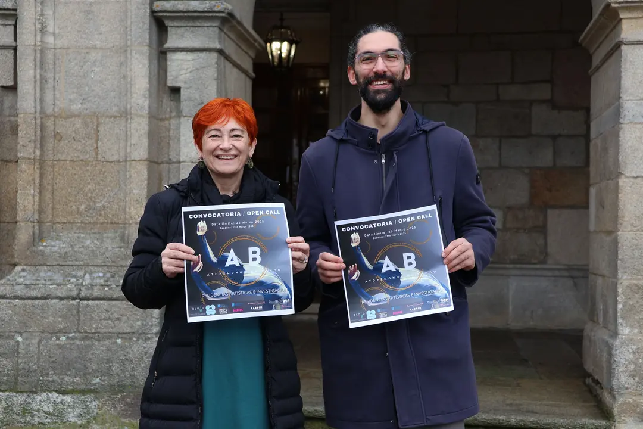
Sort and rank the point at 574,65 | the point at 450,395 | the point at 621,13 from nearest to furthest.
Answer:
the point at 450,395 < the point at 621,13 < the point at 574,65

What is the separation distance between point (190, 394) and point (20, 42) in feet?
10.7

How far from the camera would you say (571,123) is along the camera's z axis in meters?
7.89

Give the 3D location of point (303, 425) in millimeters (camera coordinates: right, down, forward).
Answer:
(-64, 744, 2648)

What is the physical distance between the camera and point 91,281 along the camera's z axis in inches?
186

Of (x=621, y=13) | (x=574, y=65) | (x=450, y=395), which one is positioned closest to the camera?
(x=450, y=395)

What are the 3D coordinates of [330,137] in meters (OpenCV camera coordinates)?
(0.03, -0.28, 2.74)

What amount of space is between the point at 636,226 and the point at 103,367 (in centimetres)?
334

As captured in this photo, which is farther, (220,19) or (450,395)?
(220,19)

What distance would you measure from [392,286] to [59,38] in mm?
3320

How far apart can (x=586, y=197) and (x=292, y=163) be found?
3.43m

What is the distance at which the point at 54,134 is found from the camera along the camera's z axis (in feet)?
15.9

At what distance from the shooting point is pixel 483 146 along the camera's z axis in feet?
26.2

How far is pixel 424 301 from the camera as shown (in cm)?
248

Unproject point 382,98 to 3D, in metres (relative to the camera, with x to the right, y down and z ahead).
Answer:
(0.21, -0.40, 2.56)

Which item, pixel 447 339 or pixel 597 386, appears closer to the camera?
pixel 447 339

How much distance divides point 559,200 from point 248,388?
608 centimetres

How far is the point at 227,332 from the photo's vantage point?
2.58 meters

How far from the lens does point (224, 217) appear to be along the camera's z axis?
8.24ft

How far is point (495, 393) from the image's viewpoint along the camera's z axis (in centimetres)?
496

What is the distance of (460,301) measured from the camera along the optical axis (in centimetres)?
264

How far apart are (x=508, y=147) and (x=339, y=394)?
583cm

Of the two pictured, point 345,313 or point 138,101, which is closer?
point 345,313
